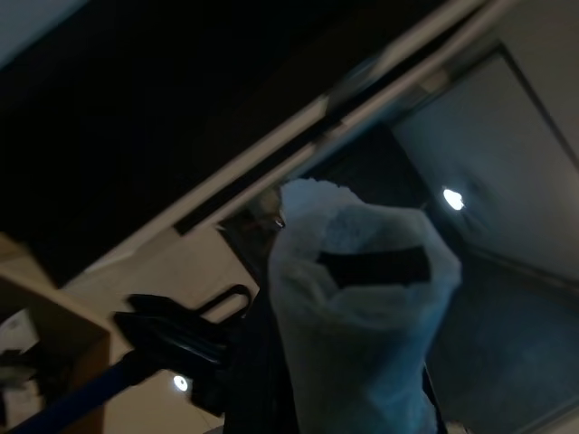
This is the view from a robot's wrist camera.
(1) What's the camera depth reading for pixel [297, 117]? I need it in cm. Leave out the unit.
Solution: 97.5
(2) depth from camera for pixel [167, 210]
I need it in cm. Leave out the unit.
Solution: 98.5
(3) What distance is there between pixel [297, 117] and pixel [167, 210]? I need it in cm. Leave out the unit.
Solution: 42.2
